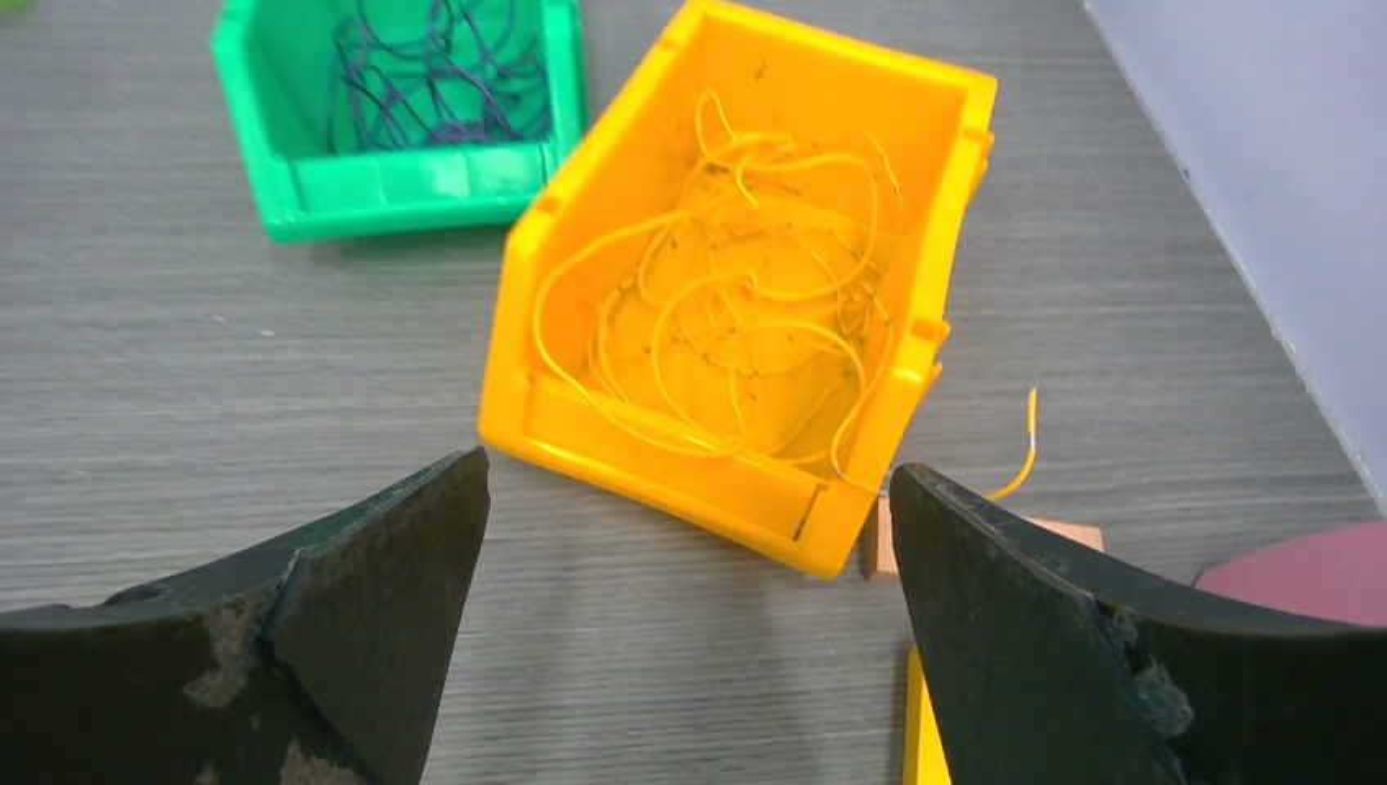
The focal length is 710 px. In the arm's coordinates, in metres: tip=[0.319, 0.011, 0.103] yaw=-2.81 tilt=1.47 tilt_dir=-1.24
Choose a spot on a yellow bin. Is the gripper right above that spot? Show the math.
Yellow bin: pixel (656, 448)
Spot straight below the gripper: (674, 607)
Gap right in the image ≈ -0.007 m
Gap up in the image ≈ 0.034 m
Image right, in the arm's axes = (cos(yaw), sin(yaw)) = (cos(-2.81), sin(-2.81)) = (-0.946, -0.326)
Image up, in the arm's axes = (-sin(yaw), cos(yaw)) = (0.326, -0.946)
Move = gap right * image right + gap up * image up = -0.007 * (-0.946, -0.326) + 0.034 * (0.326, -0.946) = (0.018, -0.030) m
Target = tip + move = (0.319, 0.011) + (0.018, -0.030) = (0.337, -0.019) m
Length of the move = sqrt(0.018^2 + (-0.030)^2) = 0.035 m
Lined up (within 0.02 m)? 0.035 >= 0.02, so no
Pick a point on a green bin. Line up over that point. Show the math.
Green bin: pixel (409, 172)
Spot straight below the gripper: (674, 607)
Gap right in the image ≈ -0.103 m
Gap up in the image ≈ 0.144 m
Image right, in the arm's axes = (cos(yaw), sin(yaw)) = (cos(-2.81), sin(-2.81)) = (-0.946, -0.326)
Image up, in the arm's axes = (-sin(yaw), cos(yaw)) = (0.326, -0.946)
Move = gap right * image right + gap up * image up = -0.103 * (-0.946, -0.326) + 0.144 * (0.326, -0.946) = (0.144, -0.103) m
Target = tip + move = (0.319, 0.011) + (0.144, -0.103) = (0.463, -0.092) m
Length of the move = sqrt(0.144^2 + (-0.103)^2) = 0.177 m
Already lined up (within 0.02 m)? 0.177 >= 0.02, so no
